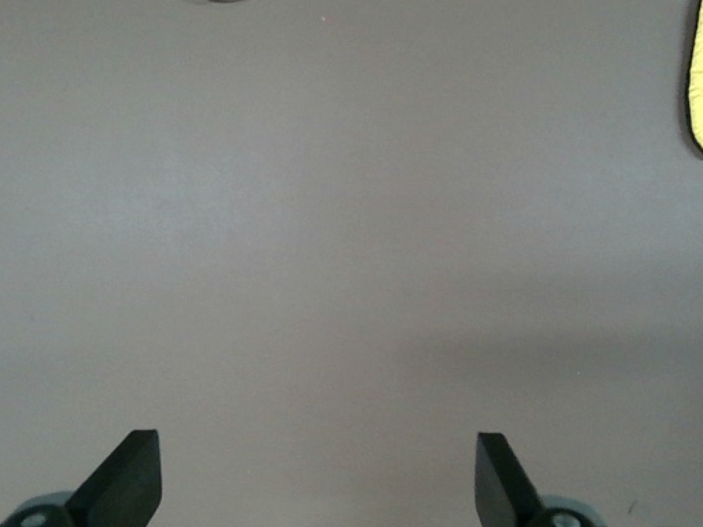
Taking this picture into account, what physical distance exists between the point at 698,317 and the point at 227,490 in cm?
59.7

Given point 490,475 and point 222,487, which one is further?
point 222,487

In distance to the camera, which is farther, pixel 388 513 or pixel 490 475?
pixel 388 513

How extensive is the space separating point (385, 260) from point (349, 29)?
0.881 ft

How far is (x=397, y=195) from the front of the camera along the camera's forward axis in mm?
621

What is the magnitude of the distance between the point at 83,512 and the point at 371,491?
0.576 meters

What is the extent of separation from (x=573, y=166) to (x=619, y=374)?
0.251 meters

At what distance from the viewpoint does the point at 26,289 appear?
0.630 meters

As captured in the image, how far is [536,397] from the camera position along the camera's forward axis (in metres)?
0.634

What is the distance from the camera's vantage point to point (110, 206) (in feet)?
2.049

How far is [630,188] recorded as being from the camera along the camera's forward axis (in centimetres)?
62.1

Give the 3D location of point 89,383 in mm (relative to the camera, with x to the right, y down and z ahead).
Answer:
(-313, 144, 636)

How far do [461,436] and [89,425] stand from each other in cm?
44.5

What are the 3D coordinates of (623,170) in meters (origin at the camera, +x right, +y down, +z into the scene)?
(0.316, -0.108, 0.620)

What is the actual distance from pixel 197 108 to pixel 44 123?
180mm

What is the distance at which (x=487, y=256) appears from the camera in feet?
2.049

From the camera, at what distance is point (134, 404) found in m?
0.638

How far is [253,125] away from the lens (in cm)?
61.8

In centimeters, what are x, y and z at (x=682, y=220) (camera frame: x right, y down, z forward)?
(38.8, -5.0, 62.3)

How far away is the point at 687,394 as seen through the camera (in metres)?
0.634
